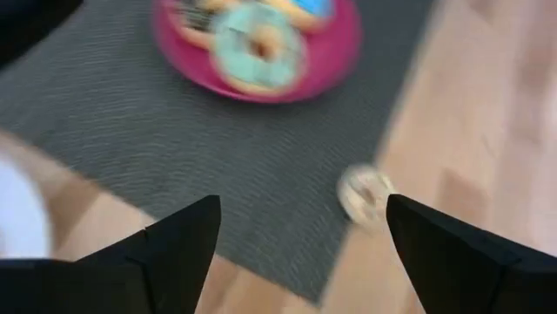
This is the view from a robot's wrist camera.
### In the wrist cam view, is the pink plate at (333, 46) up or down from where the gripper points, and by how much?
The vertical component of the pink plate's offset from the gripper axis, in the wrist image, is 2.6 in up.

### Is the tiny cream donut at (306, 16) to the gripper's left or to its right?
In the photo, the tiny cream donut at (306, 16) is found to the right of the gripper.

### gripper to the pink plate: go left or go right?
In this image, the pink plate sits on the gripper's right.

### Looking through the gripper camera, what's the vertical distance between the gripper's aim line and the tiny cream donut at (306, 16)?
From the hand camera's perspective, the tiny cream donut at (306, 16) is offset from the gripper centerline by 3.6 in up.

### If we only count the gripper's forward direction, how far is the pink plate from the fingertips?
The forward distance from the fingertips along the tool axis to the pink plate is 8.7 in.

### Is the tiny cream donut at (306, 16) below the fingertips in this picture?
No.

